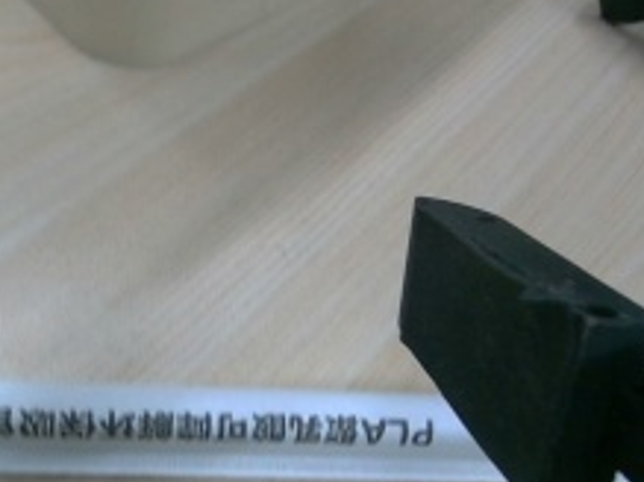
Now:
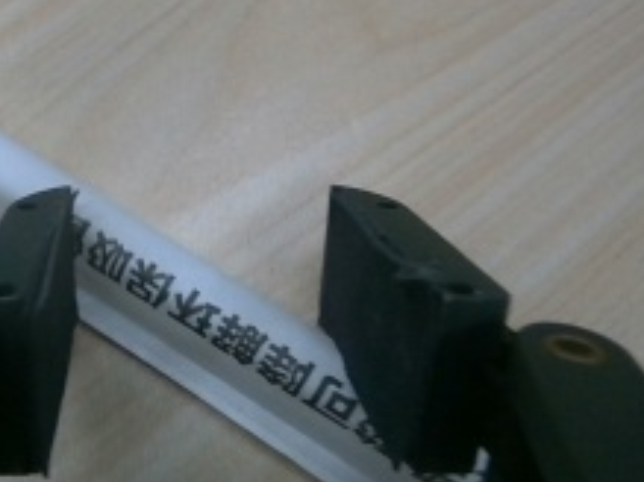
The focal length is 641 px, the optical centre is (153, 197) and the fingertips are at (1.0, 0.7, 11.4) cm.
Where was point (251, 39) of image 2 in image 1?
out of view
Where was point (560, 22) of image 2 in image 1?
[43, 97]
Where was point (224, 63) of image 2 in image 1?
out of view
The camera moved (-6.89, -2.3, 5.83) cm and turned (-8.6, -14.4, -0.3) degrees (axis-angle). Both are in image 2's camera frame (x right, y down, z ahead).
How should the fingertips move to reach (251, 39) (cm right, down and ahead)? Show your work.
Match in image 1: out of view, so can't triangulate
Estimated depth ≈ 13.4 cm
Right of the camera = (x - centre x) × depth / focal length = (251 - 153) × 13.4 / 641 = 2.0 cm
Down from the camera = (y - centre y) × depth / focal length = (39 - 197) × 13.4 / 641 = -3.3 cm
From the fingertips = (right, down, depth) - fingertips = (2.0, -3.3, 13.4) - (1.0, 0.7, 11.4) = (1.0, -4.0, 2.0) cm
Is that point where the fingertips would close? no
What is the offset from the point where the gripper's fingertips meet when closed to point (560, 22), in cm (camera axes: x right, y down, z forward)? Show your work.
Match in image 1: (43, 97)
Lens distortion: small
With the camera's turn undone = (43, 97) rotated by (8.6, 14.4, 0.3) degrees = (205, -4)
Parallax in x = 205 - 560 = -355 px
Pixels from centre = 205 - 153 = 52 px
Depth = (focal length × move right - pixels from centre × move ahead) / parallax = (641 × (-6.89) - 52 × 5.83) / (-355) = (-4416.49 - 303.16) / (-355) = -4719.65 / (-355) = 13.3 cm
Right of the camera = (x - centre x) × depth / focal length = (560 - 153) × 13.3 / 641 = 8.4 cm
Down from the camera = (y - centre y) × depth / focal length = (22 - 197) × 13.3 / 641 = -3.6 cm
From the fingertips = (right, down, depth) - fingertips = (8.4, -3.6, 13.3) - (1.0, 0.7, 11.4) = (7.4, -4.3, 1.9) cm
Is that point where the fingertips would close? no
